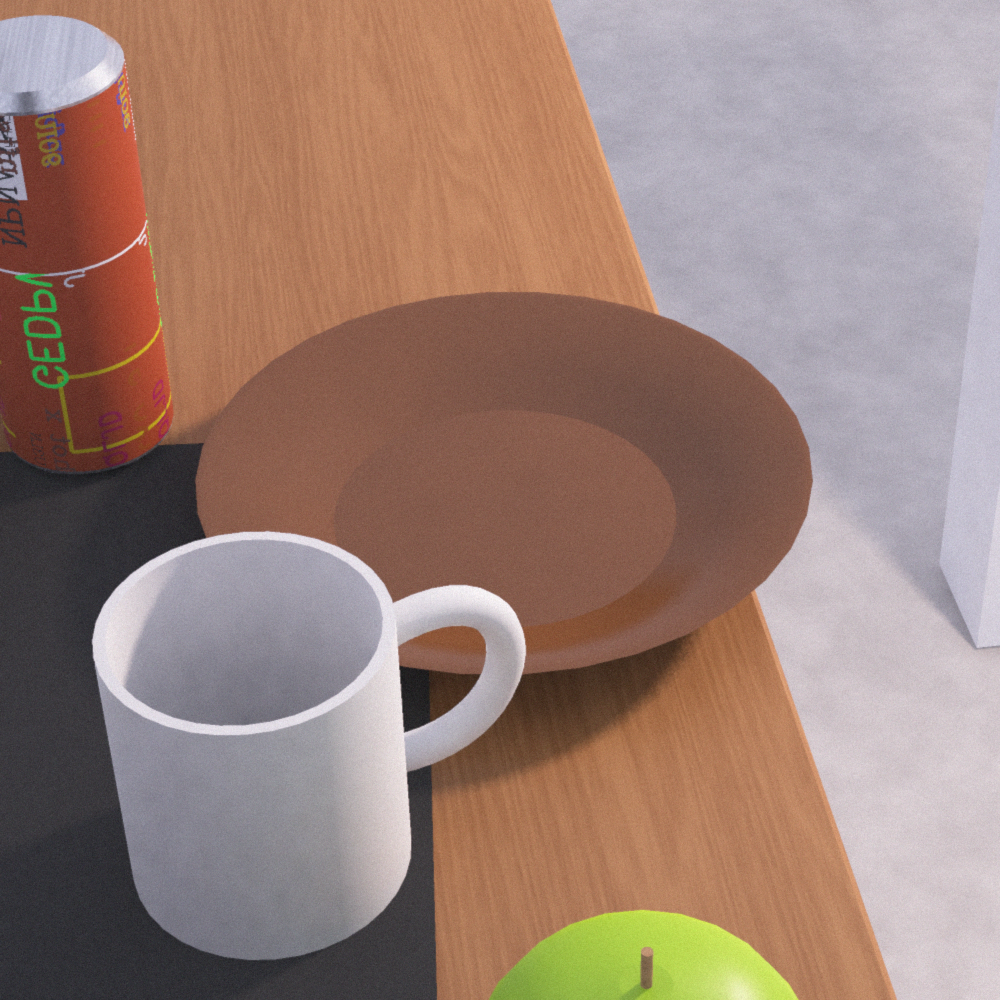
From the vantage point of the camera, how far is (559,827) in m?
0.611

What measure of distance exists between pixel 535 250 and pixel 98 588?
21.9 cm

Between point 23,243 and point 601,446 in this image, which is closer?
point 23,243

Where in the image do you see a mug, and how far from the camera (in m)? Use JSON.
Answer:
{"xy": [289, 789], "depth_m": 0.543}

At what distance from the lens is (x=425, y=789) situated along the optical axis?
0.621 meters

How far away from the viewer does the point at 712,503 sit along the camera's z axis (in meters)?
0.697

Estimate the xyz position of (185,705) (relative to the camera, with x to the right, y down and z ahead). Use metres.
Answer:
(-0.081, 0.053, 0.607)

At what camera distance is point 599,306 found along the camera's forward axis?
75.4 cm

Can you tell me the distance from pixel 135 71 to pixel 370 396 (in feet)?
0.842

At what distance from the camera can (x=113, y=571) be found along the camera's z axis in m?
0.693

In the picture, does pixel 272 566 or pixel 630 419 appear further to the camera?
pixel 630 419

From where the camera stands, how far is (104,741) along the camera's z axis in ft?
2.094

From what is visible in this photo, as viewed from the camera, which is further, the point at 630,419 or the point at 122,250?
the point at 630,419

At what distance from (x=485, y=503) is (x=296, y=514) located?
5.7 cm

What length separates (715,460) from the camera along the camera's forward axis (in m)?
0.710

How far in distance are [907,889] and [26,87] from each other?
1.280 m

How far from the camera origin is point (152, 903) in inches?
23.01

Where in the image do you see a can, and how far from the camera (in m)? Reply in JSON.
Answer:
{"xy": [75, 256], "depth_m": 0.676}

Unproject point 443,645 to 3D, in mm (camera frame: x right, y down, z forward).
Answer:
(-15, 40, 646)
